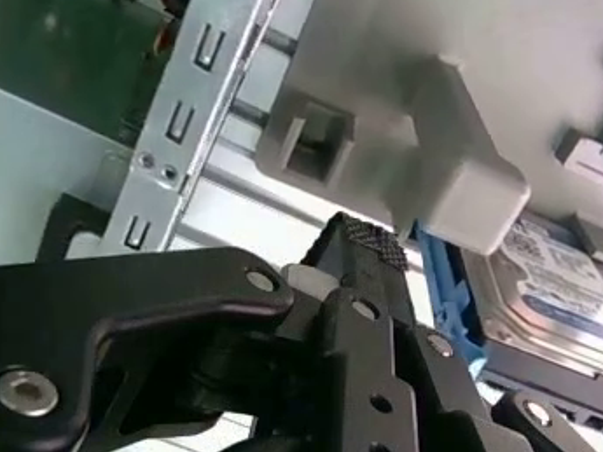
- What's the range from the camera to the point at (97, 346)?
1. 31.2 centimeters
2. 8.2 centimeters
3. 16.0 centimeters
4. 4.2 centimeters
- 2.
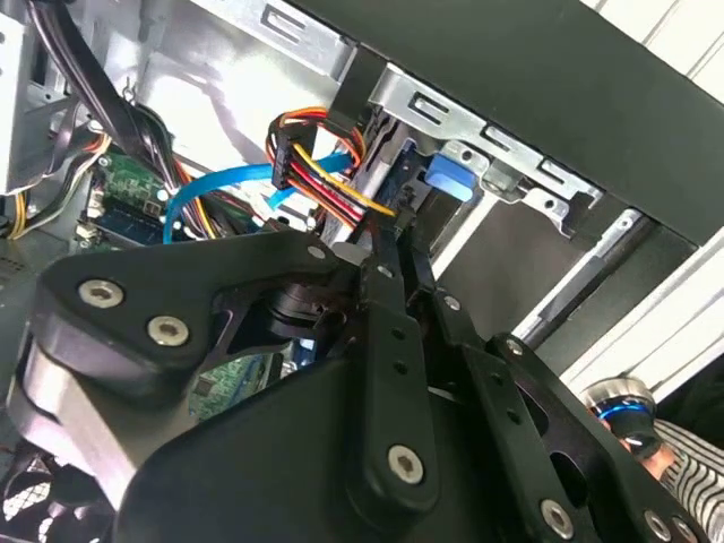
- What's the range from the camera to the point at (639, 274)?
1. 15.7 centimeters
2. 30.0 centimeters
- 1.
